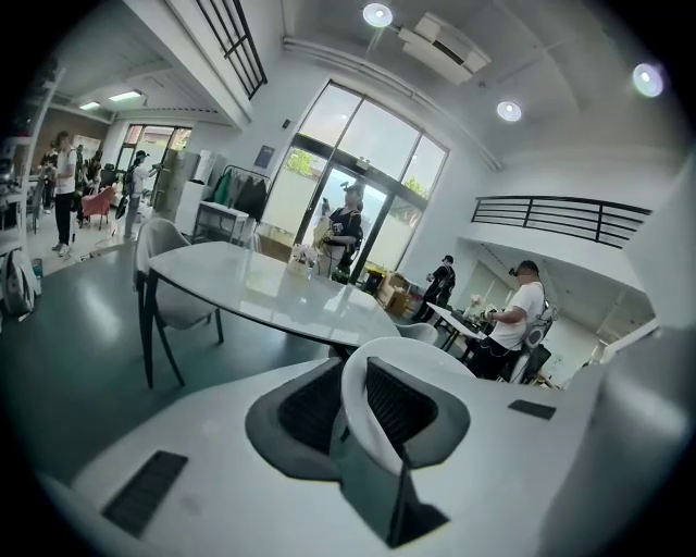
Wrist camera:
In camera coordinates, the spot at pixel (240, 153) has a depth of 7.8 feet.
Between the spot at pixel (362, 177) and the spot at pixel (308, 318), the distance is 11.9 feet.
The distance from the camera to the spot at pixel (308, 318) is 1.9 feet.
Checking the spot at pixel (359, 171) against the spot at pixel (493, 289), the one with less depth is the spot at pixel (359, 171).
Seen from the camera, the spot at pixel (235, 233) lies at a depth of 7.1 feet.
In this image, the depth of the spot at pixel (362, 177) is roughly 10.8 feet.
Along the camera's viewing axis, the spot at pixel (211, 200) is 7.6 feet out.
